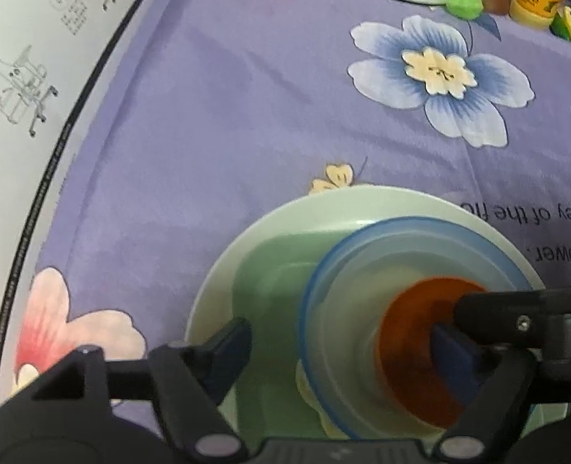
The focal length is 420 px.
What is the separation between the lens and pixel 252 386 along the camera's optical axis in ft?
0.580

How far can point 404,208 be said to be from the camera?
0.218m

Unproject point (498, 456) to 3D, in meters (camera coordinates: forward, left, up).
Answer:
(0.057, -0.035, -0.039)

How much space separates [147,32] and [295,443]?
34.6 centimetres

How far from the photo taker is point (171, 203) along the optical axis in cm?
24.0

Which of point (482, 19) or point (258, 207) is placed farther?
point (482, 19)

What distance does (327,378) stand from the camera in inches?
5.43

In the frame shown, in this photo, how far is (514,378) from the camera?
78 millimetres

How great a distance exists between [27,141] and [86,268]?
112 millimetres

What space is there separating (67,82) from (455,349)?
31.4 cm

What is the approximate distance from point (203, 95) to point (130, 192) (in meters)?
0.090

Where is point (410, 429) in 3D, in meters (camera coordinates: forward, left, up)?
(0.134, -0.044, -0.073)

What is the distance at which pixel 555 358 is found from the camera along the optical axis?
0.079 meters

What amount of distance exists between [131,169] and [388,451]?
0.235 meters

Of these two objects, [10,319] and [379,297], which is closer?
[379,297]

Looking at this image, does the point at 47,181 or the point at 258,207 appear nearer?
the point at 258,207

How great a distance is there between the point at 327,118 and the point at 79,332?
0.678 feet

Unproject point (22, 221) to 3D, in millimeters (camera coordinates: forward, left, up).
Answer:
(248, 185, 6)

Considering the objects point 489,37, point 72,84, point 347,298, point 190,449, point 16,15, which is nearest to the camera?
point 190,449

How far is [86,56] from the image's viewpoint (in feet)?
0.953

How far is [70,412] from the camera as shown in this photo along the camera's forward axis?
0.067 m

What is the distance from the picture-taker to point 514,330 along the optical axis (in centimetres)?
10.0

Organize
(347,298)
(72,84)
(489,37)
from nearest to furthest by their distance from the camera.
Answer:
(347,298) < (72,84) < (489,37)
